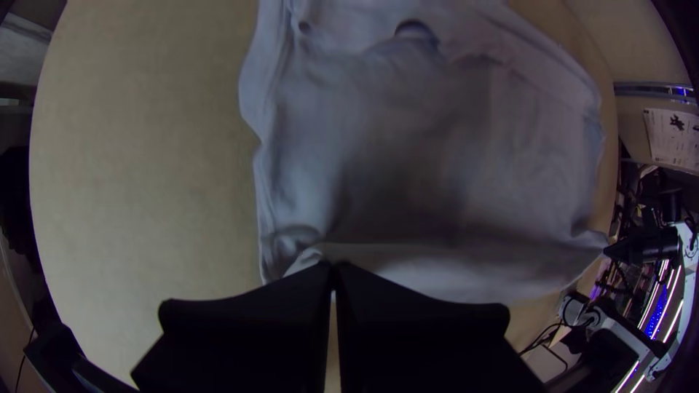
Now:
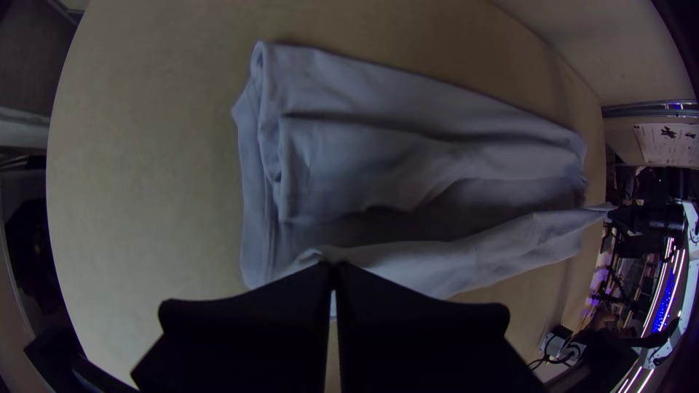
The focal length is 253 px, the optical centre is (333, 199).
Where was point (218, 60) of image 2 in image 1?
out of view
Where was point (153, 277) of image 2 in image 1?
[126, 121]
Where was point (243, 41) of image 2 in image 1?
out of view
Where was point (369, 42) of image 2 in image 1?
out of view
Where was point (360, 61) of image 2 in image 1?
out of view
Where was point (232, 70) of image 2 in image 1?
out of view
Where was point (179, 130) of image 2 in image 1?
out of view
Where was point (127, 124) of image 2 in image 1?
out of view
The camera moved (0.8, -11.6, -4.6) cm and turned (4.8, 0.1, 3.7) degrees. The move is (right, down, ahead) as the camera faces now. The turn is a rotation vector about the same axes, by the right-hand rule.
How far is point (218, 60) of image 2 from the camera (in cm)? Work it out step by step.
Same point in image 1: out of view, so can't triangulate
Estimated depth ≈ 19.3 cm
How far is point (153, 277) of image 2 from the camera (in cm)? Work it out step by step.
Same point in image 1: (126, 121)
Lens distortion: too large to triangulate
Estimated depth ≈ 19.2 cm
